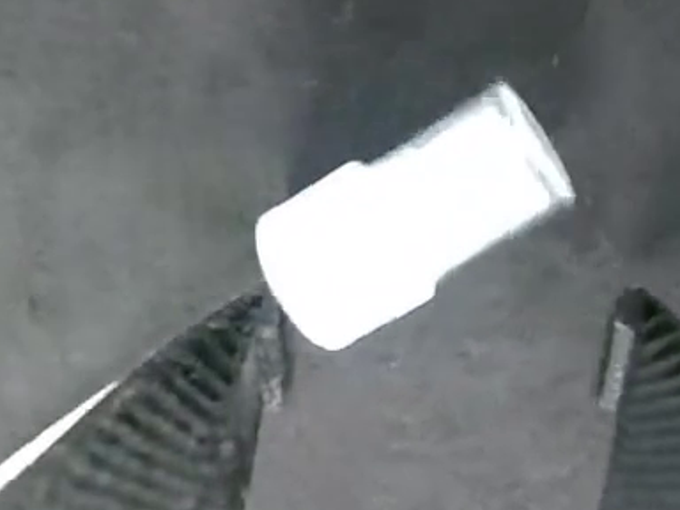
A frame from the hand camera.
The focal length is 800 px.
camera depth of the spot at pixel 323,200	4.8 in.
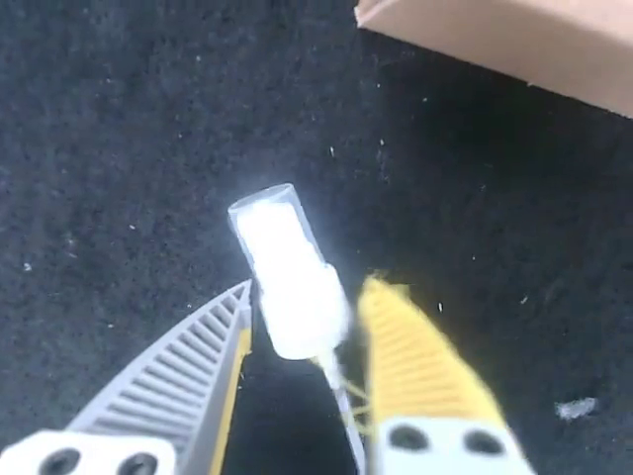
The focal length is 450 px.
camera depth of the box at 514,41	3.5 in.
